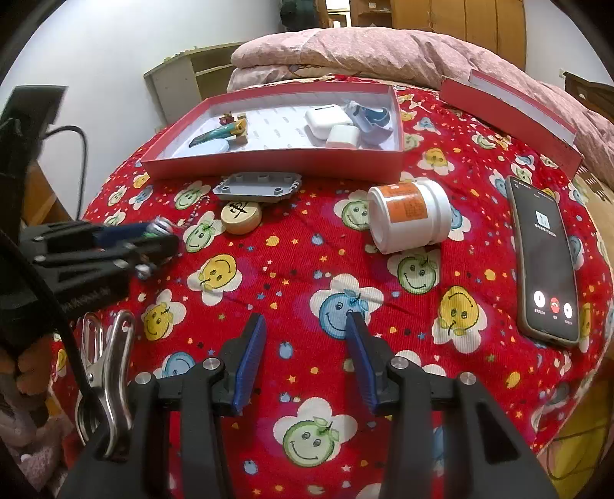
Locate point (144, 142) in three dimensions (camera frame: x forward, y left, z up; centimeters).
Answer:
(111.5, 104.7, 74.3)

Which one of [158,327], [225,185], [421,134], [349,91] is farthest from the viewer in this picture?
[349,91]

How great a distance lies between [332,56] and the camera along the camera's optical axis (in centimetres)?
53.4

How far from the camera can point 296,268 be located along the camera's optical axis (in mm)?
148

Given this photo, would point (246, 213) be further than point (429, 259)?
Yes

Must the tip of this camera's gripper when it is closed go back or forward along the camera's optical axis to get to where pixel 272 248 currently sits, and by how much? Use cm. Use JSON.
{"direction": "forward", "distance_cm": 2.9}

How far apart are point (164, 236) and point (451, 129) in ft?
1.068

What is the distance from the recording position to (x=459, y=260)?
129 millimetres

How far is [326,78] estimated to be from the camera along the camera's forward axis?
441 mm

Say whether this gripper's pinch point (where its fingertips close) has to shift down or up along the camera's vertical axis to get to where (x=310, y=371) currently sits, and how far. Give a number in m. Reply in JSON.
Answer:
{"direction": "down", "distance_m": 0.023}

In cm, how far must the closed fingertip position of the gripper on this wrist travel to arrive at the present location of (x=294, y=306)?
1.3

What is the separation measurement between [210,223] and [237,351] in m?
0.123

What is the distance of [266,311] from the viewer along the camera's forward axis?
5.34 inches

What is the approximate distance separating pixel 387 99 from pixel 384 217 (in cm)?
22.8

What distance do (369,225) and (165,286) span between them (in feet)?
0.504

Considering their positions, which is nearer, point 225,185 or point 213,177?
point 225,185

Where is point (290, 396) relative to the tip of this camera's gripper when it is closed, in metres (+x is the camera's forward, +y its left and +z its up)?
(-0.021, 0.010, -0.036)

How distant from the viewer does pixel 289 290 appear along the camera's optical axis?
0.141 metres

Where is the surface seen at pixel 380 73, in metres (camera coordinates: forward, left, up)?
(0.540, -0.224, 0.567)

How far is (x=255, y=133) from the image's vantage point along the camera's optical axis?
0.248 m

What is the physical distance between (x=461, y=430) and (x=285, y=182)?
186mm

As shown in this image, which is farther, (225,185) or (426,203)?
(225,185)

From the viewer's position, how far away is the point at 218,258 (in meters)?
0.160

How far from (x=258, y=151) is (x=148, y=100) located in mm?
1590

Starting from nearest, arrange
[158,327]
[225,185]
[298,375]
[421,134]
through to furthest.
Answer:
[298,375] < [158,327] < [225,185] < [421,134]

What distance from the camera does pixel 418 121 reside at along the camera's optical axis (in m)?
0.226

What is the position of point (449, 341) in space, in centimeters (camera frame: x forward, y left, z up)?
(10.5, -7.7, -4.5)
